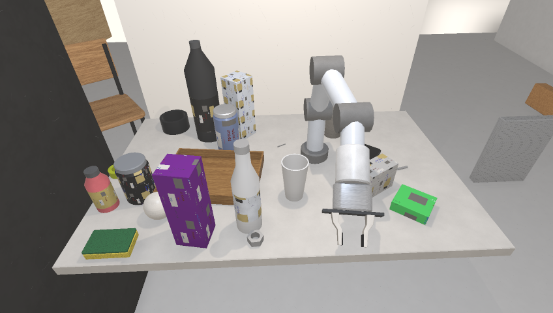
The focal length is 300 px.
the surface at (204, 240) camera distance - 63.4 cm
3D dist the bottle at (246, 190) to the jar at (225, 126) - 31.9 cm
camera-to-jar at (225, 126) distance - 86.4 cm
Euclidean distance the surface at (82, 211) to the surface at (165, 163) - 67.0 cm
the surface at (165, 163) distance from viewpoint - 56.1 cm
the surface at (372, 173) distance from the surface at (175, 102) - 79.9 cm
